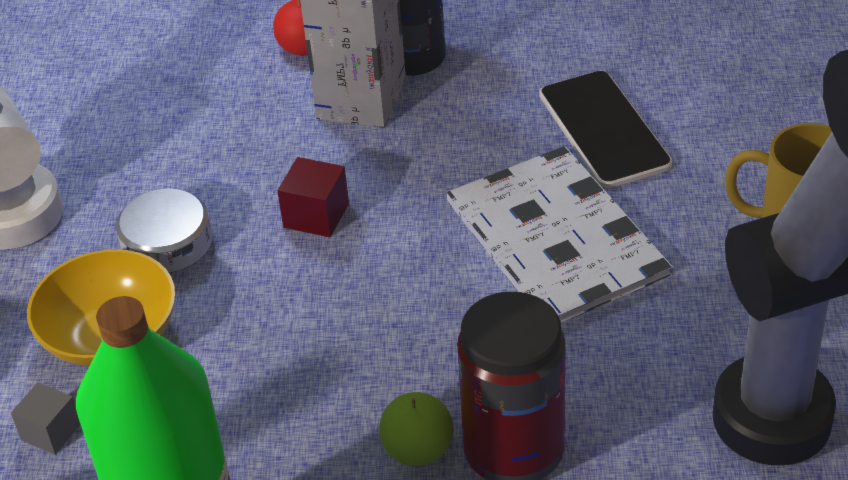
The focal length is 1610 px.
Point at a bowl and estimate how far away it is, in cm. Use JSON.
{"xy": [83, 293], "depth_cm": 145.0}
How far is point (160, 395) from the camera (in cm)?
103.9
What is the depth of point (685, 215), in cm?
149.7
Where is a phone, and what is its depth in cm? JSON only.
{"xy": [605, 129], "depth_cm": 157.6}
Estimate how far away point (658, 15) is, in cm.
171.4
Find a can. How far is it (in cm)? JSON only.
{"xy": [166, 228], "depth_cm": 147.2}
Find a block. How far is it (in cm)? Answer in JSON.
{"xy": [46, 418], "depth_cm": 131.9}
